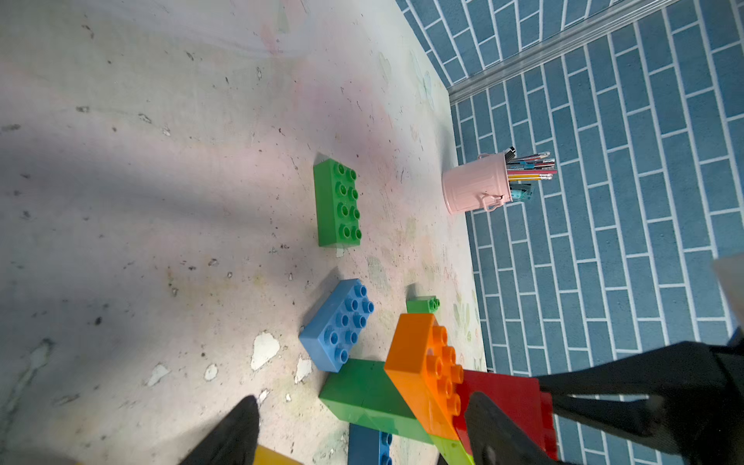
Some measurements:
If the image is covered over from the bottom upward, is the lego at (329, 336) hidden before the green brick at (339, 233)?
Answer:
yes
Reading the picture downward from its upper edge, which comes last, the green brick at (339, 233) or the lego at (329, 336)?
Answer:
the lego
